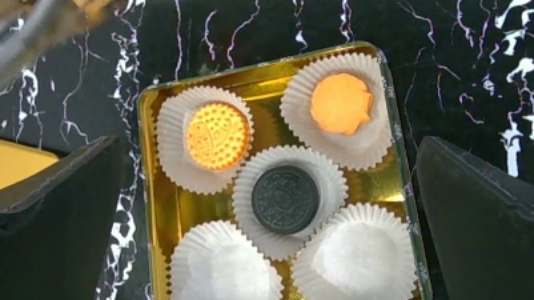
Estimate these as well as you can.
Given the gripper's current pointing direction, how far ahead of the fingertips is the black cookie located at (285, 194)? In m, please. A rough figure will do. 0.09
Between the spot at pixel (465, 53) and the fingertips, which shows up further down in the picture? the fingertips
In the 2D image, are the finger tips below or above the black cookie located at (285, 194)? above
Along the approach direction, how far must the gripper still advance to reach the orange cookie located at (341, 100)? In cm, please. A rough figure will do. 13
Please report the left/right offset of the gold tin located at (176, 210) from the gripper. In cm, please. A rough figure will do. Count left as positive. 7
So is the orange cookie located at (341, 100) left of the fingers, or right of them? right
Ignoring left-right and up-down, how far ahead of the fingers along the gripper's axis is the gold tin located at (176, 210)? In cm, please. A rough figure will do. 9
